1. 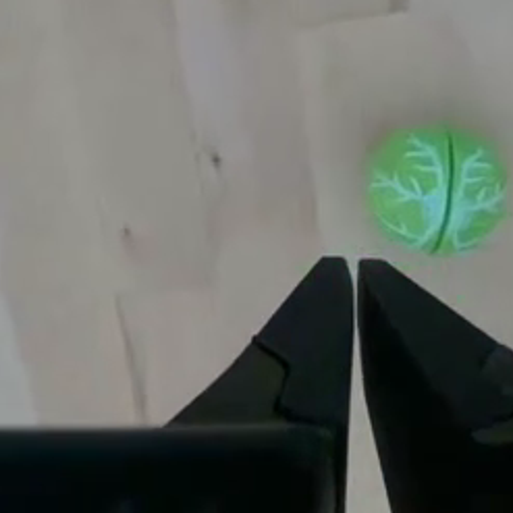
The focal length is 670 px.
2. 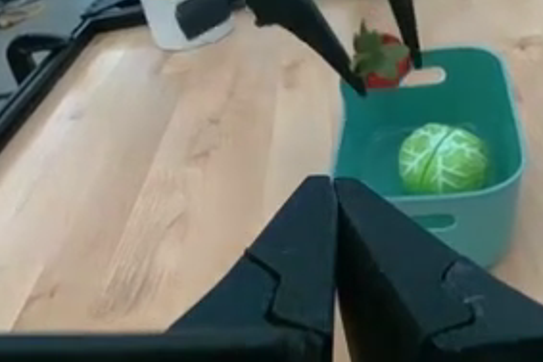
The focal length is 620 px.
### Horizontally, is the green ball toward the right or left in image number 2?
Right

